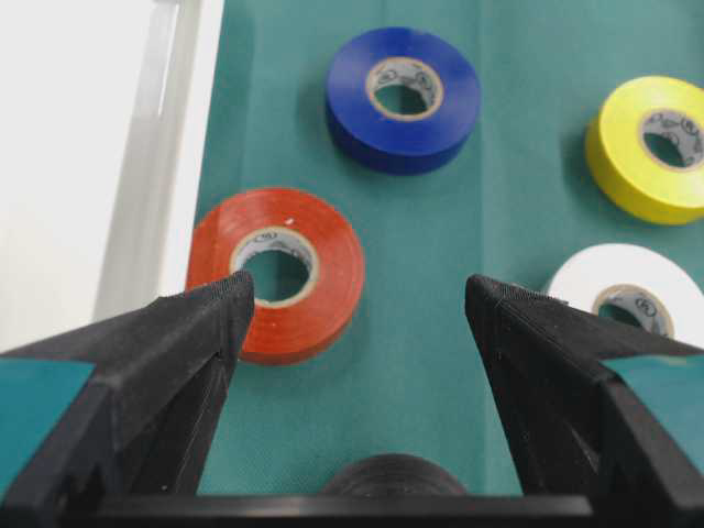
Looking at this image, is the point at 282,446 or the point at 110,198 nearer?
the point at 282,446

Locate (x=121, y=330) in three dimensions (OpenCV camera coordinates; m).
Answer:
(-0.037, 0.012, 0.118)

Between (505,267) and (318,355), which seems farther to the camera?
(505,267)

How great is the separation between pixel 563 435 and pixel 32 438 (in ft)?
0.288

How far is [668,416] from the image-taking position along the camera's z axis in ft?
0.286

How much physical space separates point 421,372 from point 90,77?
0.687ft

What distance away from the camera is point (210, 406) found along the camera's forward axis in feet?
0.455

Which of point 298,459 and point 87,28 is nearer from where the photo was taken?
point 298,459

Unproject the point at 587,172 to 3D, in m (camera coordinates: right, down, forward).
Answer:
(0.123, -0.043, 0.348)

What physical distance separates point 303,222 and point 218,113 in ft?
0.261

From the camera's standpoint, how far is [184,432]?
5.18 inches

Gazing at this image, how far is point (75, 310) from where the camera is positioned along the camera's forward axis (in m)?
0.290

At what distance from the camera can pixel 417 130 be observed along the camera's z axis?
325mm

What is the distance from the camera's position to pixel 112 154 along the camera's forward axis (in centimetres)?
32.1

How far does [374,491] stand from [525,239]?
140mm

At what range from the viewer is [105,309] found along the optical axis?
292 millimetres

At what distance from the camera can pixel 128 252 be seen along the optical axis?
0.303m

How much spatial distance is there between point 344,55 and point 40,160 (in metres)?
0.149

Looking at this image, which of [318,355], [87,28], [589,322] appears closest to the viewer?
[589,322]

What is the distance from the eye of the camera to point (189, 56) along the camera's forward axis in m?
0.309

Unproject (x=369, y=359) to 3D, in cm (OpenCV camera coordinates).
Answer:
(1.2, 4.3, 29.8)

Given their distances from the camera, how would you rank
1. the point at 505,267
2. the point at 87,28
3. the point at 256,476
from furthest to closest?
the point at 87,28
the point at 505,267
the point at 256,476
